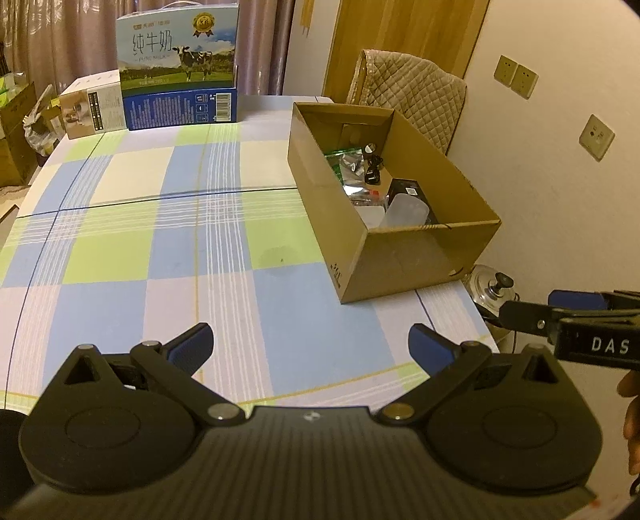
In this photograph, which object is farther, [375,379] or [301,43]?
[301,43]

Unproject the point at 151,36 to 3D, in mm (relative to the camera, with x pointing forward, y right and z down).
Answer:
(432, -336, -456)

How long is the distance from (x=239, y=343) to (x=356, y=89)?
31.41 inches

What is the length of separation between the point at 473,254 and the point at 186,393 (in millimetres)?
405

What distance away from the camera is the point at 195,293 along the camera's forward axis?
0.35 metres

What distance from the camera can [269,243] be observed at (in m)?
0.43

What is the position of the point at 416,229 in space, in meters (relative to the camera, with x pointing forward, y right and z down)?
(0.296, 0.108, -0.025)

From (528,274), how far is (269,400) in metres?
0.80

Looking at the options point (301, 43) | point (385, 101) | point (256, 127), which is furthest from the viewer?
point (301, 43)

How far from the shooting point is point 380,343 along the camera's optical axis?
0.35 m

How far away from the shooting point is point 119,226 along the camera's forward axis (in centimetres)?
40.3

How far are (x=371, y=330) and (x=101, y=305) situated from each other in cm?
35.0

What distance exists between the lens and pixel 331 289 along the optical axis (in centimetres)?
38.9

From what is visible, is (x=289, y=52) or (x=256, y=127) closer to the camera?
(x=256, y=127)

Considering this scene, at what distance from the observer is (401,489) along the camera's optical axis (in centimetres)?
3.8

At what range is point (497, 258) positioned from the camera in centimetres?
82.1

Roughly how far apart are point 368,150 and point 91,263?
55.5 centimetres

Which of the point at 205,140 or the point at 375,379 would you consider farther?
the point at 205,140

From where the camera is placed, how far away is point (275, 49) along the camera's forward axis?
4.292 feet

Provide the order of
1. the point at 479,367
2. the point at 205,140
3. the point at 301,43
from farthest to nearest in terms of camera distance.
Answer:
the point at 301,43
the point at 205,140
the point at 479,367

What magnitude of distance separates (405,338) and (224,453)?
13.47 inches

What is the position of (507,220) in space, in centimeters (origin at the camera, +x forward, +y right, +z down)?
(77.4, 59.9, -10.3)

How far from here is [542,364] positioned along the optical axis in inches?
2.74
